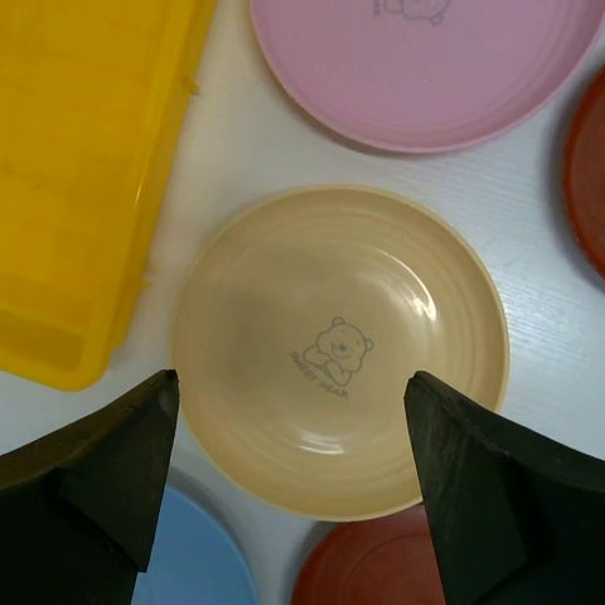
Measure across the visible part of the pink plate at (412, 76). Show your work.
Real size ≈ 16.2 cm
Edges: (277, 76), (569, 76)
Size in the image = 569 − 277 = 292 px
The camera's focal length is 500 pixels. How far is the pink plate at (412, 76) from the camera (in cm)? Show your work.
Depth = focal length × real size / size in the image = 500 × 16.2 / 292 = 27.7 cm
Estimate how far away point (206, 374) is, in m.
0.321
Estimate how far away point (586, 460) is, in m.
0.080
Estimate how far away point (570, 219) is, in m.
0.285
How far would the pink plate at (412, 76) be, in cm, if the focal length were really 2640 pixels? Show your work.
Depth = focal length × real size / size in the image = 2640 × 16.2 / 292 = 146.5 cm
